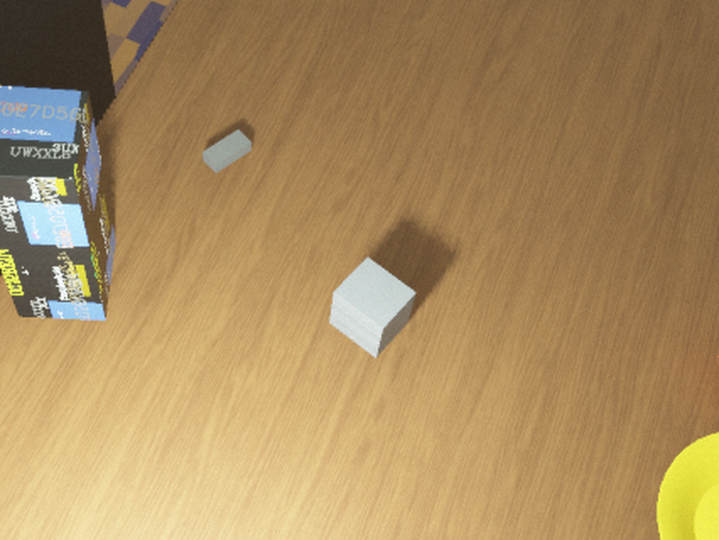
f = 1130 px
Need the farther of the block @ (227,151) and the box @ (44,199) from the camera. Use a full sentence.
Of the block @ (227,151) and the box @ (44,199), the more remote from the camera is the block.
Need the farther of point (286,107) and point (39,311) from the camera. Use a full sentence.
Of point (286,107) and point (39,311), the more remote from the camera is point (286,107).
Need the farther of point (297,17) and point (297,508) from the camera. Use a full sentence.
Of point (297,17) and point (297,508), the more remote from the camera is point (297,17).
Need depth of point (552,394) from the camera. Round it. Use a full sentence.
In this image, the depth of point (552,394) is roughly 0.95 m.
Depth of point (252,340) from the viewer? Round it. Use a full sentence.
In camera coordinates, point (252,340) has a depth of 0.95 m.
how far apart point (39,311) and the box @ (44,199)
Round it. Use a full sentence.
In the real scene, point (39,311) and the box @ (44,199) are separated by 0.17 m, point to point.
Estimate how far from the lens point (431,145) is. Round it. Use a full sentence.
The camera depth at point (431,145) is 1.06 m.
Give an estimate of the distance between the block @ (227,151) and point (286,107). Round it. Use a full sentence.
The distance from the block @ (227,151) to point (286,107) is 0.08 m.
